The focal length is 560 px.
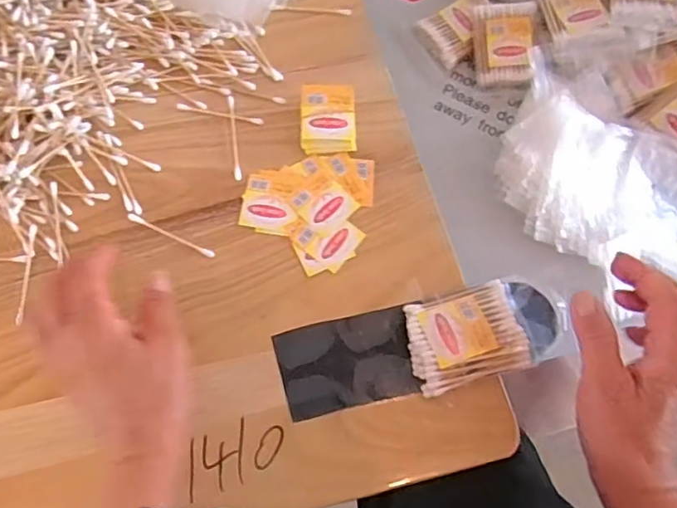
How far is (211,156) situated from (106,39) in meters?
0.13

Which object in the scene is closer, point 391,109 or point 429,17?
point 391,109

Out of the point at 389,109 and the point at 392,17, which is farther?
the point at 392,17

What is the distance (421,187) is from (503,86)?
0.512 feet

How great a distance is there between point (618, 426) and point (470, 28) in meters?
0.36

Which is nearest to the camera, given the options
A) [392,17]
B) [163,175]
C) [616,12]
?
[163,175]

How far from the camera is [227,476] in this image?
367 millimetres

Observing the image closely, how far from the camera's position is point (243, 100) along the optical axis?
43.9 cm

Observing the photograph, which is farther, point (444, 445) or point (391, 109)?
point (391, 109)

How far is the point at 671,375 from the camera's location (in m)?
0.33

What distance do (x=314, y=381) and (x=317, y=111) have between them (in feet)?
0.66

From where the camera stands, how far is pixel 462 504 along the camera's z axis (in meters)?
0.40

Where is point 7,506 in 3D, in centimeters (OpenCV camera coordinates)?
(-21.5, 16.3, 35.4)

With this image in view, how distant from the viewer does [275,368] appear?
389mm

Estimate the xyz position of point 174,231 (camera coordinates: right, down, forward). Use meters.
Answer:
(-0.123, -0.018, 0.407)

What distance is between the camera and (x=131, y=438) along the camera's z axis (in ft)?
0.96

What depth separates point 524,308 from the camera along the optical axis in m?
0.41

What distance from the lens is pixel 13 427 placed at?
14.16 inches

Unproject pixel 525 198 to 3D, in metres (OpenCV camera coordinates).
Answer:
(0.151, -0.047, 0.475)

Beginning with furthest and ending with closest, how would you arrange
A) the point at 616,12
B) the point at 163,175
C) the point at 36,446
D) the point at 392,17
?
the point at 392,17 > the point at 616,12 > the point at 163,175 > the point at 36,446

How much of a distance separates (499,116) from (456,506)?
13.00 inches

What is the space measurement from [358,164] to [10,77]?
27.6 centimetres

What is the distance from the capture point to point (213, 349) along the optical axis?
0.39 m
